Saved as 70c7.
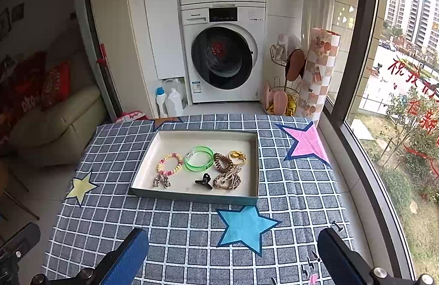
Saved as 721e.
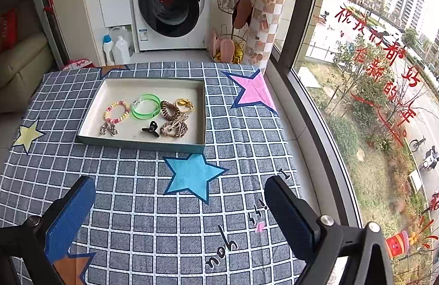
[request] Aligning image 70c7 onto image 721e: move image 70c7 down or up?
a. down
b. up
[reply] b.
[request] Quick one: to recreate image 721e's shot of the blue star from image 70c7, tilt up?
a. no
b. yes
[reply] a.
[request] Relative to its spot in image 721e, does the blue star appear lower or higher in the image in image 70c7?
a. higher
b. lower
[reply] b.
